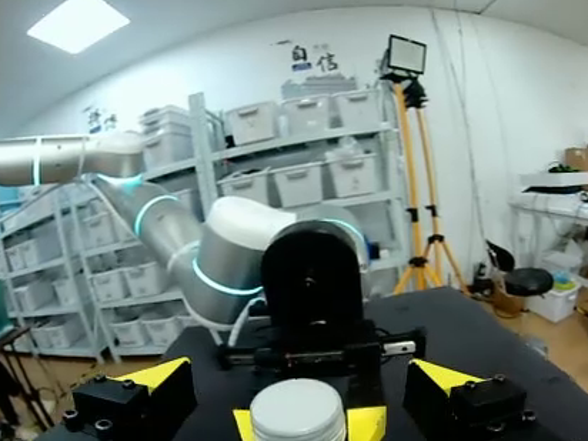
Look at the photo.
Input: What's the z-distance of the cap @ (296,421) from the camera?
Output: approx. 0.3 feet
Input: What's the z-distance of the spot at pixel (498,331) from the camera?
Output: approx. 1.4 feet
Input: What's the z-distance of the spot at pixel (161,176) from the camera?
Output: approx. 6.8 feet
